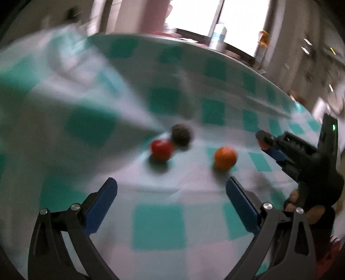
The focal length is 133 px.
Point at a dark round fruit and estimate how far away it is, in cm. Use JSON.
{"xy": [181, 134], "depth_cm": 21.9}
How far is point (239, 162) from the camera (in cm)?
22.7
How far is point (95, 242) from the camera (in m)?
0.085
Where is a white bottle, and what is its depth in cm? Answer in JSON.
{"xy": [218, 35], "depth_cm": 68.6}
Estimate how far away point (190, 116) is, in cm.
26.3
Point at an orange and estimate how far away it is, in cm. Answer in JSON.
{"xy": [225, 158], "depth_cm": 19.0}
